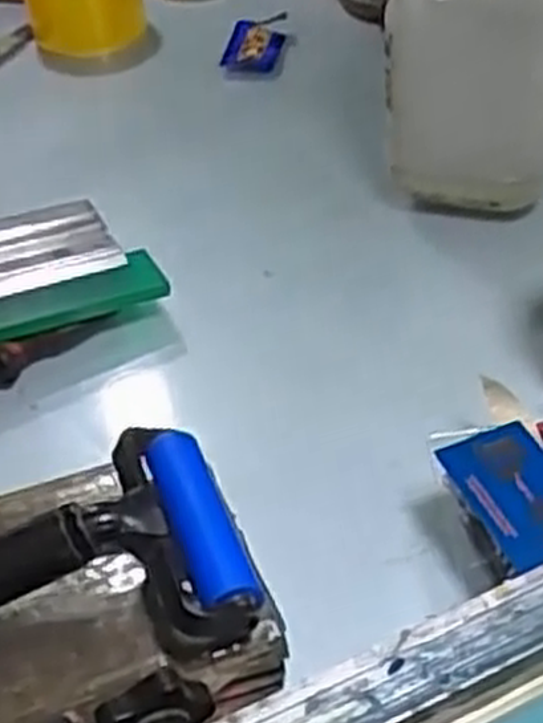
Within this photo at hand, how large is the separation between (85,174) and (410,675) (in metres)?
0.596

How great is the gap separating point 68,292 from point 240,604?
0.309 metres

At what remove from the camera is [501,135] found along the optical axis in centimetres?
70.5

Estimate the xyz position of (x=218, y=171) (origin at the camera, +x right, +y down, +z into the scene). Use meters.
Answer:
(-0.041, -0.149, 0.841)

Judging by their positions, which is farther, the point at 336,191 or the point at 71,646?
the point at 336,191

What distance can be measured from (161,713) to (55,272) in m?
0.376

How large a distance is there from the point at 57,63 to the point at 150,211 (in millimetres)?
272

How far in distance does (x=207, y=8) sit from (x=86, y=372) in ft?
1.683

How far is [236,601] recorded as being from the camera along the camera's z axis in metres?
0.434

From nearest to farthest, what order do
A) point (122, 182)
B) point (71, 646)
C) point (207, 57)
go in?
point (71, 646) < point (122, 182) < point (207, 57)

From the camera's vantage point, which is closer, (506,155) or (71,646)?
(71,646)

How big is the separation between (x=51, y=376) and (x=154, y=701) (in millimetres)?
318

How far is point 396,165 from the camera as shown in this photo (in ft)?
2.413

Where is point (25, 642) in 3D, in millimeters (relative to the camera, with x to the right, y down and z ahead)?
(-107, 123, 457)

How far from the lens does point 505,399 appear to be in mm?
560

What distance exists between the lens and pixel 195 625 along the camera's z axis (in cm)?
43.2

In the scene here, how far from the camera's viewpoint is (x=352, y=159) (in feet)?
2.606

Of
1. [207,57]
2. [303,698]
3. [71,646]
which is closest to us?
[303,698]

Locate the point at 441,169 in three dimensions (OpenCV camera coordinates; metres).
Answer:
(0.119, -0.134, 0.732)

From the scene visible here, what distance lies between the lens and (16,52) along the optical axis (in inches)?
39.12

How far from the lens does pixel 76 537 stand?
442 mm

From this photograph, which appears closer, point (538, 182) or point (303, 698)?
point (303, 698)

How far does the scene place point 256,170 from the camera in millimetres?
828
